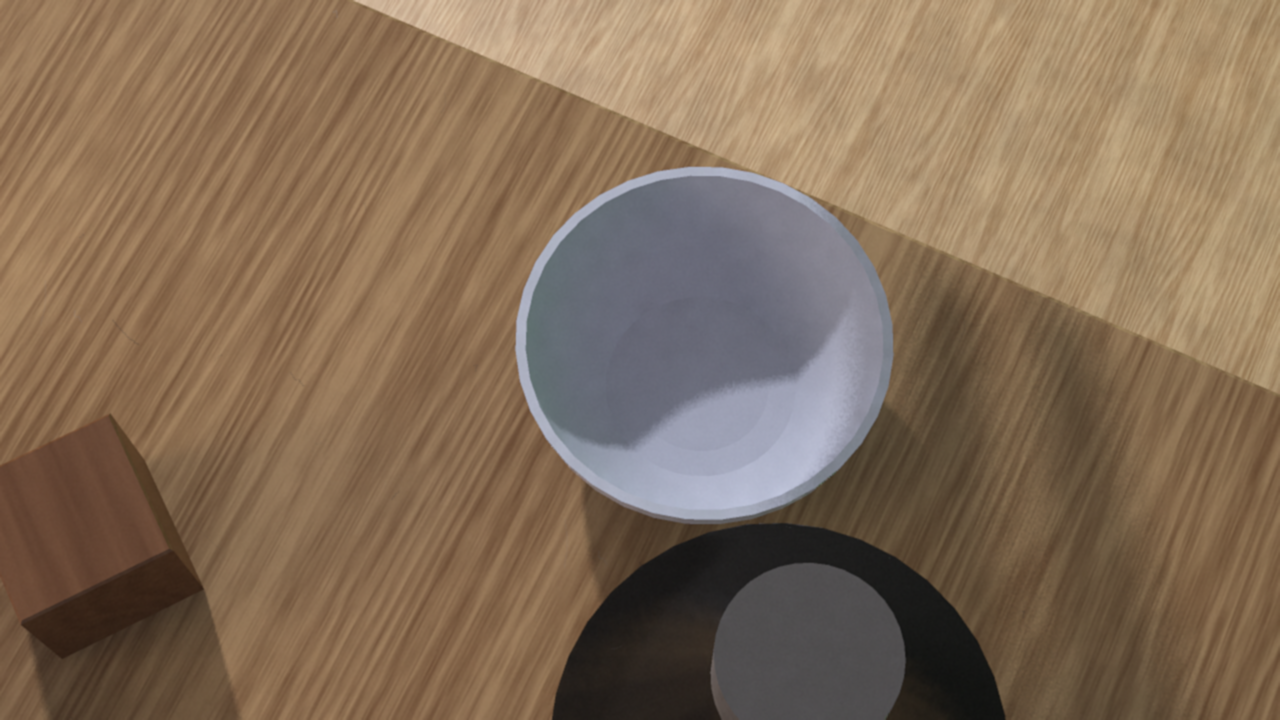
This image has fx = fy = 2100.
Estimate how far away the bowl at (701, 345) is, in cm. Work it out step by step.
True span ≈ 11.2 cm
Endpoints: (516, 345), (892, 345)
Span in the image = 892 − 516 = 376 px
Depth = focal length × true span ÷ span in the image = 2100 × 11.2 ÷ 376 = 62.6 cm
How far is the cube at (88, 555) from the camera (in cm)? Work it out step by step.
True span ≈ 6.3 cm
Endpoints: (38, 448), (123, 628)
Span in the image = √((123 − 38)² + (628 − 448)²) = 199 px
Depth = focal length × true span ÷ span in the image = 2100 × 6.3 ÷ 199 = 66.5 cm
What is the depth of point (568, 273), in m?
0.655
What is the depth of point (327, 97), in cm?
71.1
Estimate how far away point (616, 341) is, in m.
0.674
